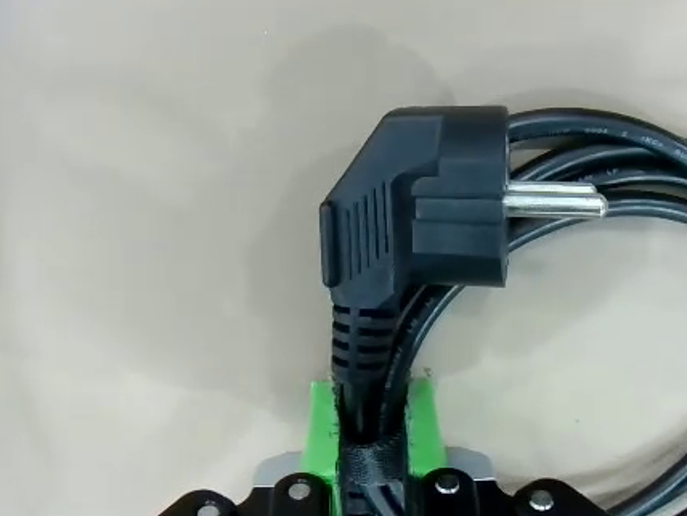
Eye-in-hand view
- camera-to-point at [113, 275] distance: 143 millimetres
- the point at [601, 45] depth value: 125 millimetres
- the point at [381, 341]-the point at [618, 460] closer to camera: the point at [381, 341]
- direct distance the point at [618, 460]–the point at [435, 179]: 124 millimetres
